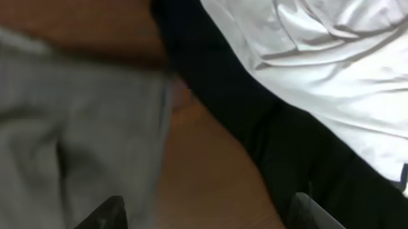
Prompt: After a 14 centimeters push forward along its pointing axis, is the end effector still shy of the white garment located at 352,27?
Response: yes

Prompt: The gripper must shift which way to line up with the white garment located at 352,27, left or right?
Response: right

